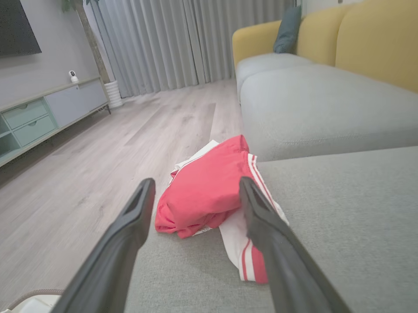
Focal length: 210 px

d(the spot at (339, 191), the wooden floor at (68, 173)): 162.4 cm
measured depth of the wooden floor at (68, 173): 143.4 cm
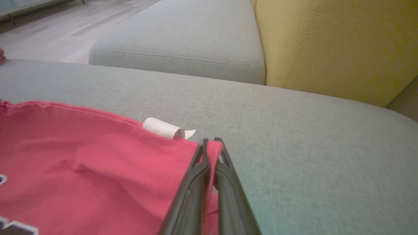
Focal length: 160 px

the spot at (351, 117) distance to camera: 25.6 cm
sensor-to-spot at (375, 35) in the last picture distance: 28.5 cm
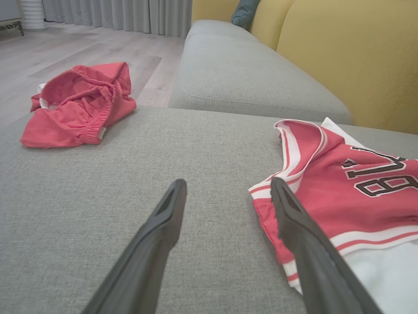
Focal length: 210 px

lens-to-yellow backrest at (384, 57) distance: 57.7 cm
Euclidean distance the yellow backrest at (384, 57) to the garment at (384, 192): 58.1 cm
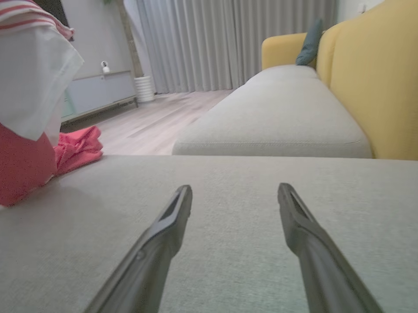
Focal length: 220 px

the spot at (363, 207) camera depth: 21.4 cm
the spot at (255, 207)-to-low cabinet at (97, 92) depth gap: 236.6 cm
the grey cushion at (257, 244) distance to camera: 19.5 cm
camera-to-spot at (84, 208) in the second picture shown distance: 13.0 cm
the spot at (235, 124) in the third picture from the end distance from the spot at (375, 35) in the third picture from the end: 33.7 cm
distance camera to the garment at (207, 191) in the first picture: 25.5 cm
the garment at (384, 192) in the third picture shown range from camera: 21.9 cm
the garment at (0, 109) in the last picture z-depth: 28.2 cm
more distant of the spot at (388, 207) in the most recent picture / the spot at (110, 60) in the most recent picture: the spot at (110, 60) in the most recent picture
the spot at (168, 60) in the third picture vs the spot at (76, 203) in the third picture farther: the spot at (168, 60) in the third picture
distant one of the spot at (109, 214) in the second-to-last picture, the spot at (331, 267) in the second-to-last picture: the spot at (109, 214) in the second-to-last picture
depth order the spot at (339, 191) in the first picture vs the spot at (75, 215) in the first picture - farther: the spot at (75, 215) in the first picture
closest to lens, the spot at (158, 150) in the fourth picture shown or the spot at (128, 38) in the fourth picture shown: the spot at (158, 150) in the fourth picture shown
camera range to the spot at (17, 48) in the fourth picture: 27.9 cm
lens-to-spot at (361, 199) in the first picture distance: 30.9 cm
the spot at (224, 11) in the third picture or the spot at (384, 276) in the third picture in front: the spot at (384, 276) in the third picture
